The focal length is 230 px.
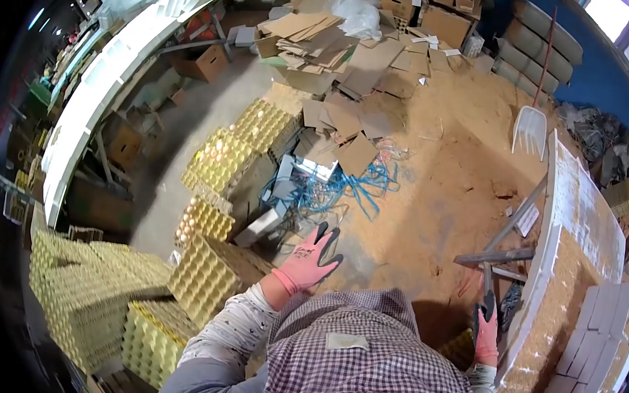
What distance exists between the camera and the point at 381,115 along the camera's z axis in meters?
1.566

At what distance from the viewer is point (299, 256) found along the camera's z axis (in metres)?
0.421

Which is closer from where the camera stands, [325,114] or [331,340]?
[331,340]

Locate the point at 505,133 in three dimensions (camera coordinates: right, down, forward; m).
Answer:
(1.793, -0.605, 1.542)

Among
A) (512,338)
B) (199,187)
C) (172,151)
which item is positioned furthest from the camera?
(172,151)

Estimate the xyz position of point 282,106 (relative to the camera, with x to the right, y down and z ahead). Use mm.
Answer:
(-205, -545, 1319)

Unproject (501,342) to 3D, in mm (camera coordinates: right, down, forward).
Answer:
(571, 472, 421)

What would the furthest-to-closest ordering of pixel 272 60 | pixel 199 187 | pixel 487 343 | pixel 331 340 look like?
pixel 199 187 → pixel 272 60 → pixel 487 343 → pixel 331 340

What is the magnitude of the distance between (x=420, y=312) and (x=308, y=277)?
1165mm

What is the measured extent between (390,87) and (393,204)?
0.948m

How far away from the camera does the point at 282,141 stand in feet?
4.346

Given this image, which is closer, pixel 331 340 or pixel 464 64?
pixel 331 340

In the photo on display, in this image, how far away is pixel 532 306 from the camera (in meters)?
0.397

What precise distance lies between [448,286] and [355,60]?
1853 mm

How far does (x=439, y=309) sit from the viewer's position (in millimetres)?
1166

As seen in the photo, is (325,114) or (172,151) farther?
(172,151)

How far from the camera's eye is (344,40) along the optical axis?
1.018 metres

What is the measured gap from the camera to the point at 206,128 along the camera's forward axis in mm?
1726

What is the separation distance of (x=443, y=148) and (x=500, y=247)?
0.895 metres

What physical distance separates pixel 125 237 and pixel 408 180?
2.484 metres

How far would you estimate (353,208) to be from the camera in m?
1.411

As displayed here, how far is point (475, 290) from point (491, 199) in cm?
71.9

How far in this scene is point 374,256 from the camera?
1.332 m
